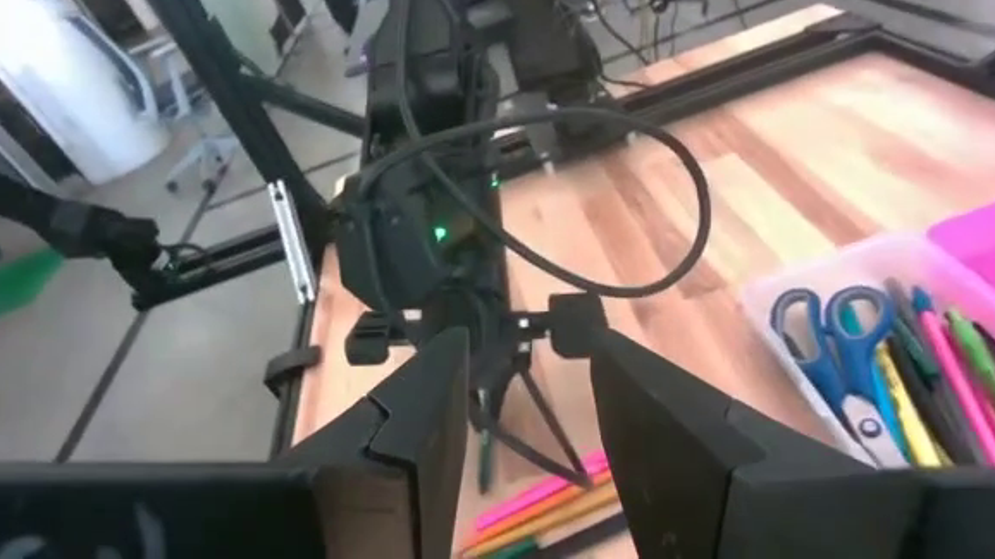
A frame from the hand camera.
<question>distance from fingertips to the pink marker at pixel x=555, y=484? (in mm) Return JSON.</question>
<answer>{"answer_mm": 310}</answer>
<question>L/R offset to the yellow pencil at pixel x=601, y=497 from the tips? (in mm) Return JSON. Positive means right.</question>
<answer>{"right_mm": 71}</answer>
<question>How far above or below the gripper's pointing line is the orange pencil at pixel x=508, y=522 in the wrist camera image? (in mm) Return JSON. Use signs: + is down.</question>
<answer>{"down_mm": 243}</answer>
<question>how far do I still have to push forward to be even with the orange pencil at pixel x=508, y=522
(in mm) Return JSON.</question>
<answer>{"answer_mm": 188}</answer>
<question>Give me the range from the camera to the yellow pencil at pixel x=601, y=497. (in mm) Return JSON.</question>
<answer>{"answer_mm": 366}</answer>
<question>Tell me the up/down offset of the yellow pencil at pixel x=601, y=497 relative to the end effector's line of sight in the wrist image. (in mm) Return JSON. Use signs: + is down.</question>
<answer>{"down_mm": 224}</answer>
